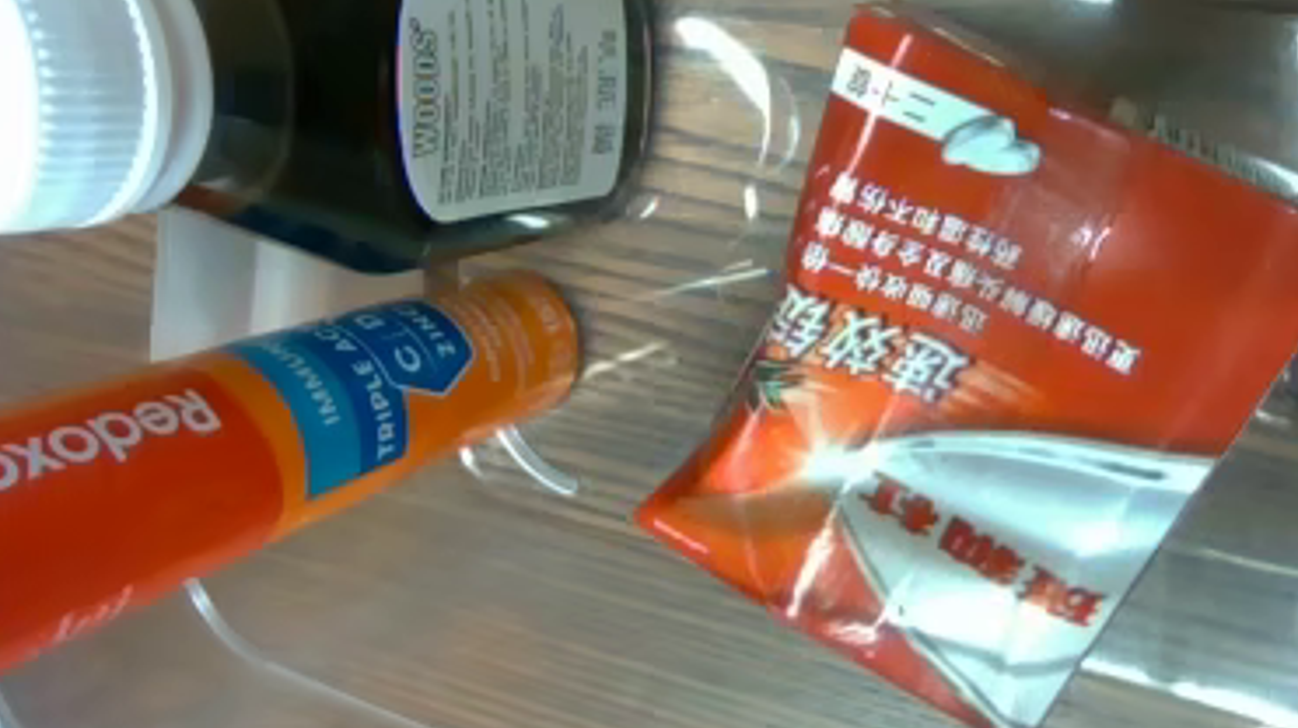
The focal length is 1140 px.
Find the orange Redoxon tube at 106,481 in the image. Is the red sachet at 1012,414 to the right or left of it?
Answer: right
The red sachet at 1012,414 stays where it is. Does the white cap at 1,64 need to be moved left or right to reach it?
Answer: right
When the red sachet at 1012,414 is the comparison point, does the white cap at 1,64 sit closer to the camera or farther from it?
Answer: closer
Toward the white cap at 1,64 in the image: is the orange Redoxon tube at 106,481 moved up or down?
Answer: up
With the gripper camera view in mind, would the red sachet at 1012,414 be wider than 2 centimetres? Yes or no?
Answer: yes
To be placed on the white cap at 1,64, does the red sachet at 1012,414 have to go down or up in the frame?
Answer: up
